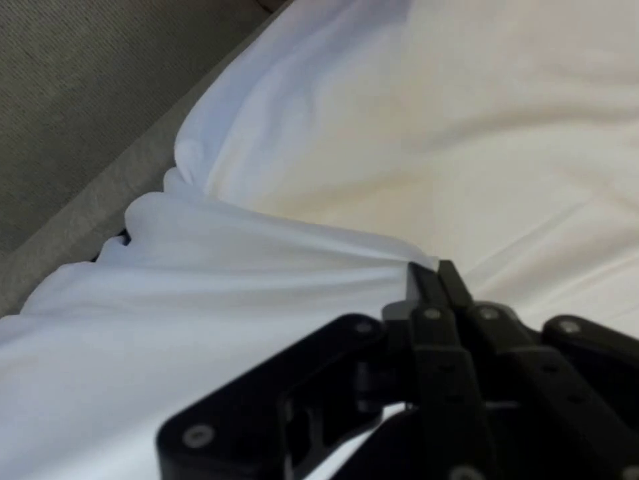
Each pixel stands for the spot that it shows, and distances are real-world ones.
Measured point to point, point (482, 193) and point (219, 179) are 17.3 centimeters apart.
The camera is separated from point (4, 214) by 94.5 centimeters.
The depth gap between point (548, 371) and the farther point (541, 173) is 22.7 centimeters.
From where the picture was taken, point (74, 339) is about 30.9 centimeters away.
